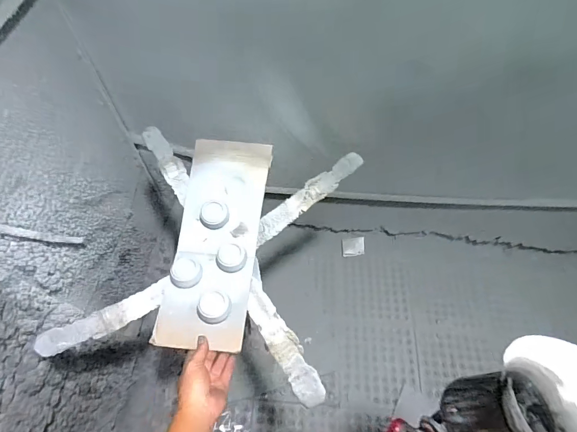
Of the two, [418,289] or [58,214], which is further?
[418,289]

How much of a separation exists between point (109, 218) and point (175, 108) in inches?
16.01

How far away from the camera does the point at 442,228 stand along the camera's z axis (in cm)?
153.7

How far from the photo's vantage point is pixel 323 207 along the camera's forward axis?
1590mm

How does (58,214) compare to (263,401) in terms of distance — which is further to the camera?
(263,401)

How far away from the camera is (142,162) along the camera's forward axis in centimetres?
127.3

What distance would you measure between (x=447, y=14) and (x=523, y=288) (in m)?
1.33

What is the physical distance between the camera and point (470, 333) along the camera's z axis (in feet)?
4.55

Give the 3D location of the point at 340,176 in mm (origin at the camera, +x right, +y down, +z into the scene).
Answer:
(115, -88, 756)

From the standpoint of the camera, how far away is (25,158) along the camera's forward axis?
0.71 metres

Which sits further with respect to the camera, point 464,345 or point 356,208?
point 356,208

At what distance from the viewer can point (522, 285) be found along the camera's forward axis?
61.41 inches

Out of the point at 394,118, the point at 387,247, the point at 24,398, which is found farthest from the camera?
the point at 387,247

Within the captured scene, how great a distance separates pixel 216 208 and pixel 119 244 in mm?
566

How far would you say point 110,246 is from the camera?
107.5 cm

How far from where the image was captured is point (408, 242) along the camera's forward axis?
1.57 m

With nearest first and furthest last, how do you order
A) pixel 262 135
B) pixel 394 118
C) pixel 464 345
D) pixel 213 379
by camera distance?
pixel 213 379
pixel 394 118
pixel 262 135
pixel 464 345

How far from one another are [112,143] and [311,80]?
2.102 ft

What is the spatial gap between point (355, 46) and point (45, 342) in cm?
99.4

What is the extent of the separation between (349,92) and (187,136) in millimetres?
546

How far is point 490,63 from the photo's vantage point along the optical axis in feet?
2.38

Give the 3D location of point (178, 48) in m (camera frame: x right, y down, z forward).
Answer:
(-0.337, -0.514, 1.041)

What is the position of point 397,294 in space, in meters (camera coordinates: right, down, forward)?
(0.482, 0.347, 1.495)
